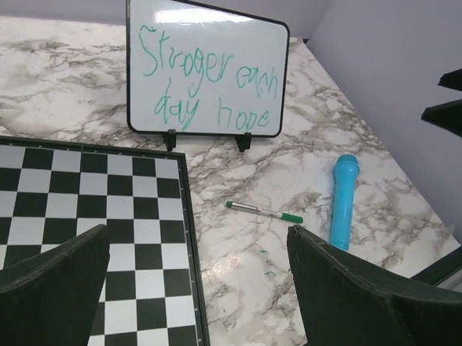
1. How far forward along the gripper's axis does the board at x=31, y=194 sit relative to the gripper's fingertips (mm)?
165 mm
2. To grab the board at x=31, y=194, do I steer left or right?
Left
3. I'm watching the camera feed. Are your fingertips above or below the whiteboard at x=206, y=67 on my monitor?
Below
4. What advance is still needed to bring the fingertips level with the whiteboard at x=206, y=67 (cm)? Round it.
41 cm
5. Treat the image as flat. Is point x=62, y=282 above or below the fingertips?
Below
